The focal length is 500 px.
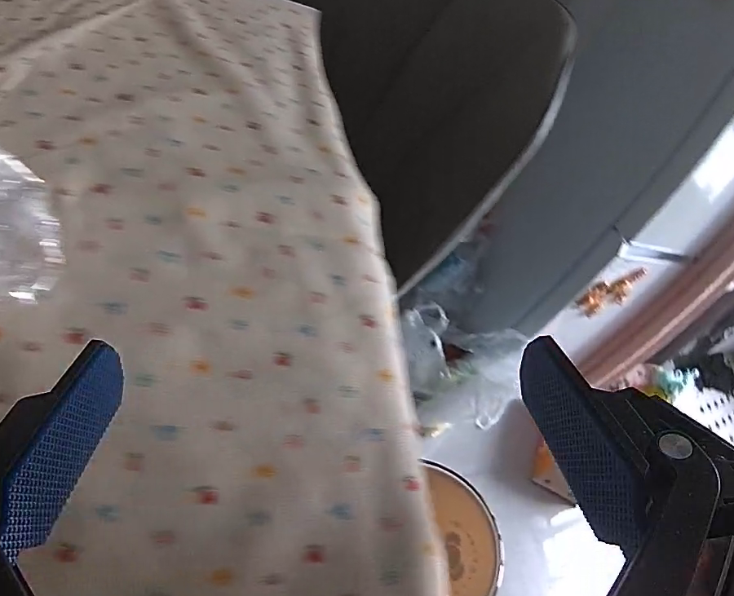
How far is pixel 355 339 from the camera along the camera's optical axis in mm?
251

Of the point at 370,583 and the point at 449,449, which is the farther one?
the point at 449,449

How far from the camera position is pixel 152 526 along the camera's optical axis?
0.502 ft

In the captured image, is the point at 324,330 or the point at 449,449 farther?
the point at 449,449

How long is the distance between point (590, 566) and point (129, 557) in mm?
1360

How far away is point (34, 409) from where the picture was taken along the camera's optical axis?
78 mm

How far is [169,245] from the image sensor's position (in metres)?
0.23

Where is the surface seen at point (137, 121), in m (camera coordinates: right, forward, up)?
(-0.139, 0.267, 0.103)

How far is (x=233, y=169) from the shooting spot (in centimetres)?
28.4

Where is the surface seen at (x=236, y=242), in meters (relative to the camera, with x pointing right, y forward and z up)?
(-0.067, 0.251, 0.028)

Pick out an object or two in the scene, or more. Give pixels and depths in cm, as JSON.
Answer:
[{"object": "desk", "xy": [173, 496], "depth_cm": 16.4}]

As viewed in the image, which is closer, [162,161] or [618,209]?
[162,161]

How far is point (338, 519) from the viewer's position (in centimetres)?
19.0

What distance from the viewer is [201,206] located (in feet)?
0.83

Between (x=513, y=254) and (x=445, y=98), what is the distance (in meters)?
0.61

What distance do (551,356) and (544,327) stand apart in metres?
1.07

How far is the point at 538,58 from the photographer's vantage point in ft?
1.87

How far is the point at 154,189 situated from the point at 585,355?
4.625 feet
